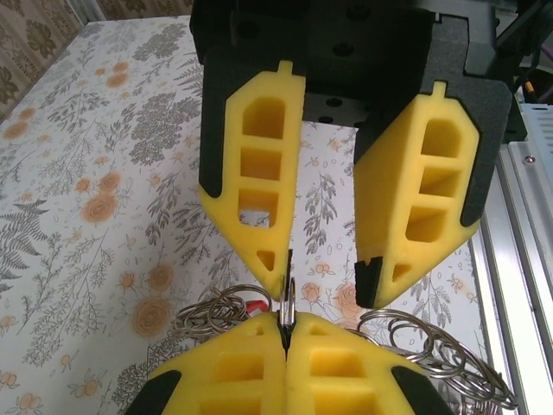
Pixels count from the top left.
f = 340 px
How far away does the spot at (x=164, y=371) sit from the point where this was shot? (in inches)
Around 2.5in
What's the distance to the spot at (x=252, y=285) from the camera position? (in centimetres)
Around 32.6cm
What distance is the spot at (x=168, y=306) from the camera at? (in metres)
Around 0.341m
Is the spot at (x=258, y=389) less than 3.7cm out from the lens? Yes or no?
No
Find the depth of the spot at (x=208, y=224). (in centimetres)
Around 39.0cm
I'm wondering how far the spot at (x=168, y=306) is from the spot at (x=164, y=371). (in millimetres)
Around 300mm
